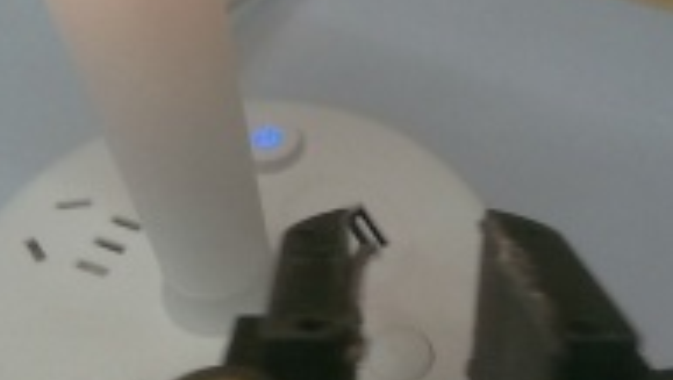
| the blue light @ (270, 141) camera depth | 17.4 centimetres |
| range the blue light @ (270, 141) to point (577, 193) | 8.5 centimetres |
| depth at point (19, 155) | 22.2 centimetres |
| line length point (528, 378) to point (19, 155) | 18.4 centimetres |
